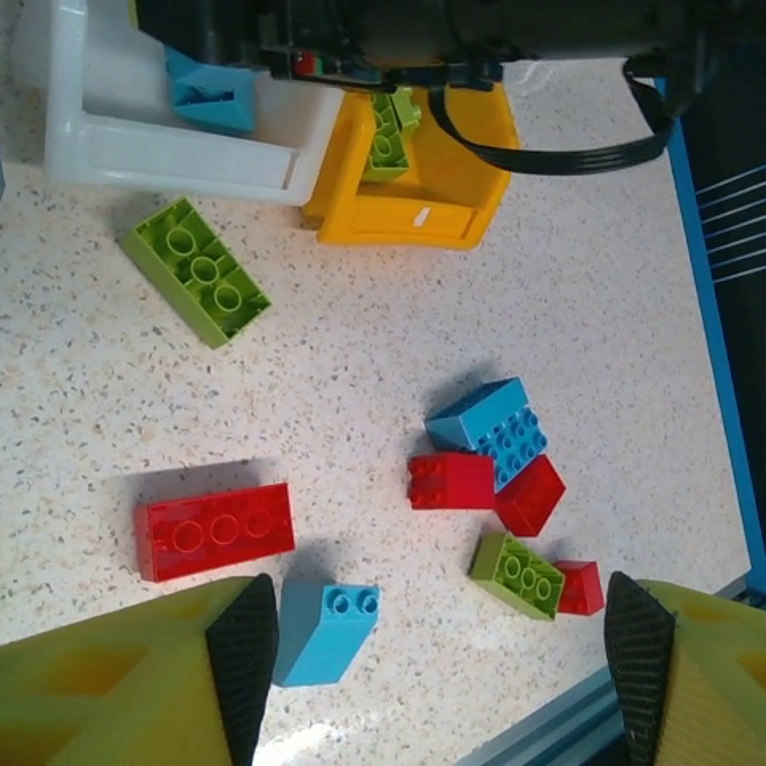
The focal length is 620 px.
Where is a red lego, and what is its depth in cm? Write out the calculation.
Location: (205, 533)
Edge pixels: (208, 494), (219, 565)
Apparent size = √((219 - 208)² + (565 - 494)²) = 72 px
True size ≈ 3.1 cm
Depth = focal length × true size / apparent size = 620 × 3.1 / 72 = 26.7 cm
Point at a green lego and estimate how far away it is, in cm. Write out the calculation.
Location: (176, 251)
Edge pixels: (150, 218), (241, 329)
Apparent size = √((241 - 150)² + (329 - 218)²) = 144 px
True size ≈ 6.3 cm
Depth = focal length × true size / apparent size = 620 × 6.3 / 144 = 27.1 cm
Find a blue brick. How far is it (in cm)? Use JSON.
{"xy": [326, 621], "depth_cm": 27.7}
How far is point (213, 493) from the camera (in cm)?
29.1
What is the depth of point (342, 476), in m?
0.340
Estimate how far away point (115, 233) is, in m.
0.282
